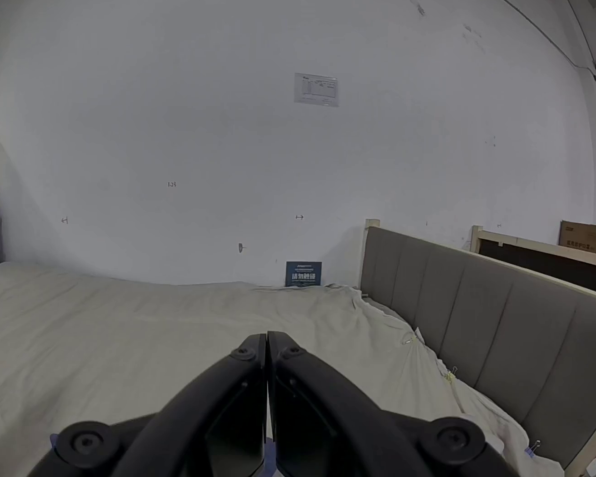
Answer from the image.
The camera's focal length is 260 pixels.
Which one is closer to the lens, the point at (400, 200) or the point at (193, 345), in this image?
A. the point at (400, 200)
B. the point at (193, 345)
B. the point at (193, 345)
What is the depth value of the point at (249, 68)?
A. 26.9 inches
B. 41.6 inches
B. 41.6 inches
Depth-wise, the point at (368, 75) or the point at (404, 328): which comes first?
A. the point at (404, 328)
B. the point at (368, 75)
A. the point at (404, 328)
Report the depth value at the point at (371, 203).
A. 50.5 inches
B. 78.4 inches
A. 50.5 inches
Depth estimate for the point at (489, 237), please.
A. 52.6 inches
B. 82.4 inches
C. 129.2 inches
A. 52.6 inches
